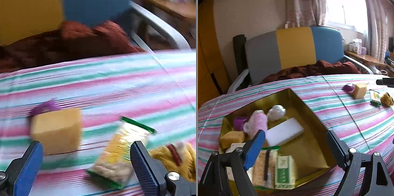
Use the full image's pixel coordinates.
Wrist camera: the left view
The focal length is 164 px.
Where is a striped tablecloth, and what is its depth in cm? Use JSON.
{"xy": [182, 94], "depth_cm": 29.5}
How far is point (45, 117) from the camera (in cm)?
21.3
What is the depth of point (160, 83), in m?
0.32
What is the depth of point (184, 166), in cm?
16.0
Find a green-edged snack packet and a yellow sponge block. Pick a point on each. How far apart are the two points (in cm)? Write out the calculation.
Green-edged snack packet: pixel (122, 153), depth ≈ 20.7 cm
Yellow sponge block: pixel (58, 132), depth ≈ 19.9 cm
Difference in the image plane ≈ 8.8 cm
Depth difference = 20.7 - 19.9 = 0.8 cm
Distance = √(difference in the image plane² + depth difference²) = √(8.8² + 0.8²) = 8.8 cm
